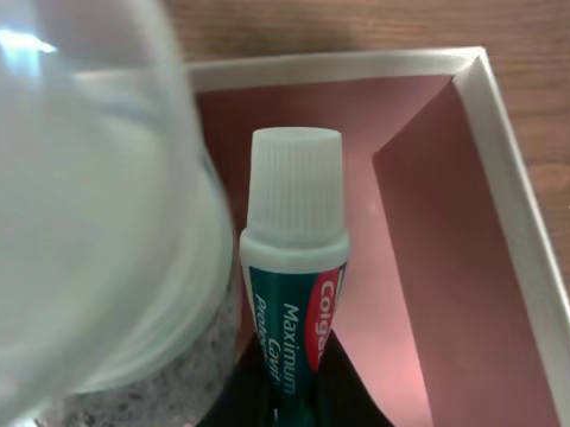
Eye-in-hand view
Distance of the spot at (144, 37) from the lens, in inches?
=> 8.0 in.
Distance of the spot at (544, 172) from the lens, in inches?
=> 8.7 in.
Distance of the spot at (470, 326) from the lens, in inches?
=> 5.5 in.
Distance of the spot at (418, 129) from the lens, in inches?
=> 6.0 in.
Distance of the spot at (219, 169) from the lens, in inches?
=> 7.2 in.
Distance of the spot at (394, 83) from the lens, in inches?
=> 4.9 in.
